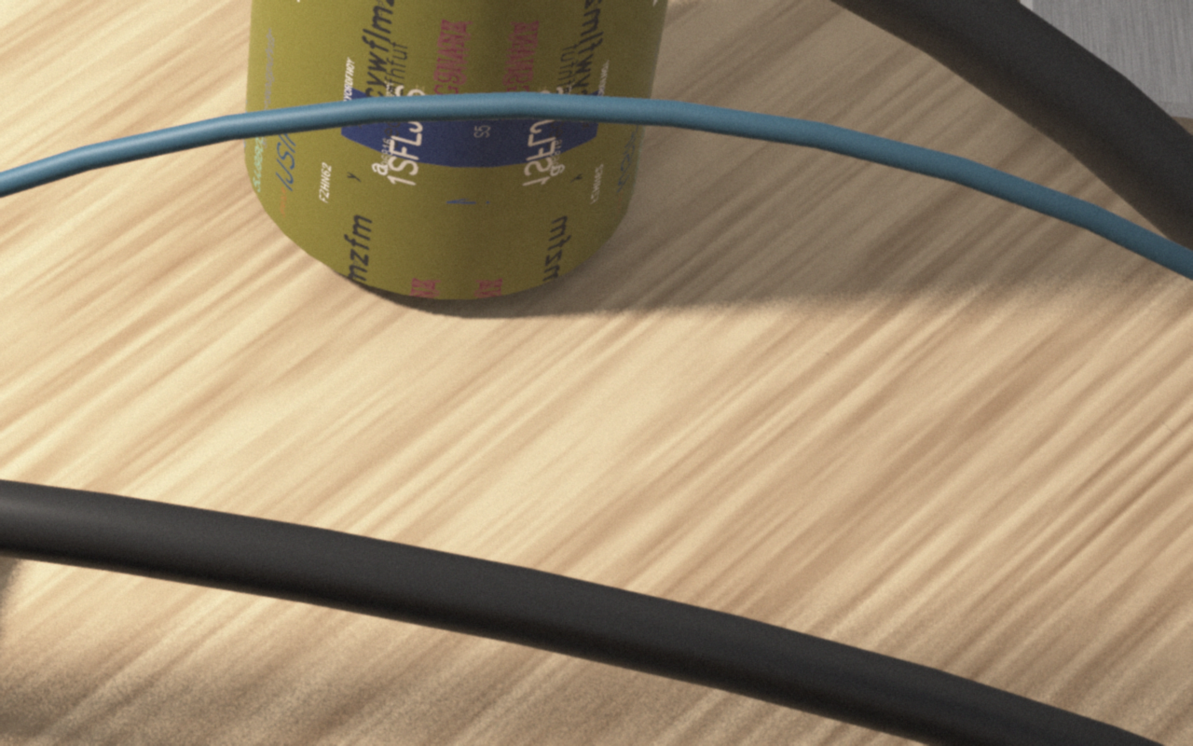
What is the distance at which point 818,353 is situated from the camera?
69.4cm

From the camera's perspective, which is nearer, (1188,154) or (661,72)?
(1188,154)

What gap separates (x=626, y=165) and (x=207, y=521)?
27.8cm

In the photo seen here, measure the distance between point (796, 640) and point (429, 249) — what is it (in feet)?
0.858

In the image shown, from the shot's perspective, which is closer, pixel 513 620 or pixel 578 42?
pixel 513 620

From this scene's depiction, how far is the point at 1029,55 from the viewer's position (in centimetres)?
51.9

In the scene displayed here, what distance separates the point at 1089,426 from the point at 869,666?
27.3 cm

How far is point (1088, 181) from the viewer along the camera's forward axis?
2.402 ft

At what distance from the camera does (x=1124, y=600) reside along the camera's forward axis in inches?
26.15

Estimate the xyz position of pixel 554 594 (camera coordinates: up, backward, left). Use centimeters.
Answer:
(-2.5, -41.8, 0.5)

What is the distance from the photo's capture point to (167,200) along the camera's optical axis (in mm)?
701

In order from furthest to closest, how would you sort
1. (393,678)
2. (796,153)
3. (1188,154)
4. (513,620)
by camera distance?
(796,153)
(393,678)
(1188,154)
(513,620)

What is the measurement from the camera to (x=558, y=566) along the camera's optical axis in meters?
0.654

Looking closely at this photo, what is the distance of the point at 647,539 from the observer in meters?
0.661

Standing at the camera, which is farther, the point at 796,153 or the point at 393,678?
the point at 796,153

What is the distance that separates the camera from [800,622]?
25.69 inches

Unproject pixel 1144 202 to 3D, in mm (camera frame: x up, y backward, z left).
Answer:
(25, -530, -79)

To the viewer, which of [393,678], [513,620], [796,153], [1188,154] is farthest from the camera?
[796,153]

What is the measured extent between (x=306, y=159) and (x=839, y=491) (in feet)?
0.378

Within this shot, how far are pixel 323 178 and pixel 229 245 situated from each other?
3.4cm

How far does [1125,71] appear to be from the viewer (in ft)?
2.416

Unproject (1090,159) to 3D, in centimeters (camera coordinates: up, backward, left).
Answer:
(3.1, -52.8, -7.1)

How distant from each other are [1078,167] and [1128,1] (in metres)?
0.040
